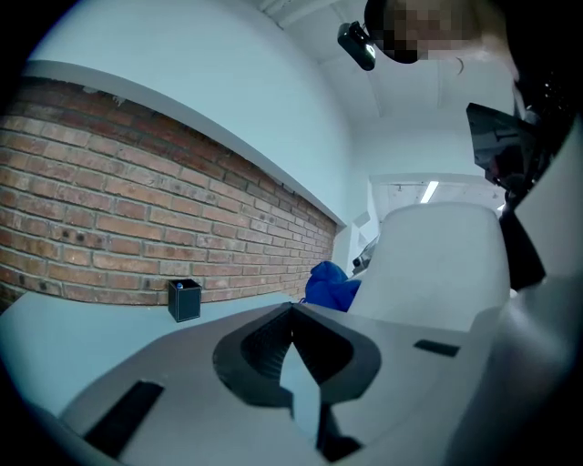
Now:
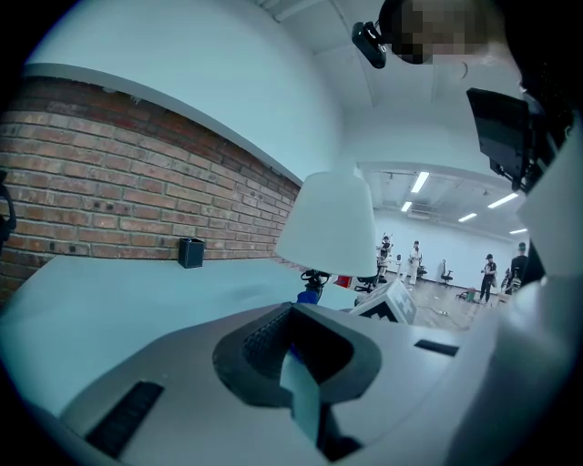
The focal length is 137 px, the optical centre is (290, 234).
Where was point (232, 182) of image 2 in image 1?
[237, 203]
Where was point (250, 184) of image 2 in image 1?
[259, 205]
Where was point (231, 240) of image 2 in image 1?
[237, 276]
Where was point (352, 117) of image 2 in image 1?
[359, 130]
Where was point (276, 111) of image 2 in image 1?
[288, 118]
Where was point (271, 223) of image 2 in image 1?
[283, 250]
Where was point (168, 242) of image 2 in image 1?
[154, 284]
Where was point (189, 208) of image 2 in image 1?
[180, 239]
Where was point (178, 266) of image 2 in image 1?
[168, 317]
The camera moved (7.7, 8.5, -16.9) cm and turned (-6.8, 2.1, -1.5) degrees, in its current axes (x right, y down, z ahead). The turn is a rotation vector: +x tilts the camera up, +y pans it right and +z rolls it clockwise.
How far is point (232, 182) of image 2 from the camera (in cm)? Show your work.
In image 1: (237, 203)
Lens distortion: small
Without the rotation = (237, 203) rotated by (6.8, -2.1, 1.5) degrees = (230, 183)
Disparity in x = 230 - 232 = -2 px, too small to triangulate
Estimated depth ~ 75.6 cm
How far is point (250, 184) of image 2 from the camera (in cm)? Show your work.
In image 1: (259, 205)
Lens distortion: small
Without the rotation = (259, 205) rotated by (6.8, -2.1, 1.5) degrees = (254, 186)
Disparity in x = 254 - 250 = 4 px, too small to triangulate
Estimated depth ~ 86.5 cm
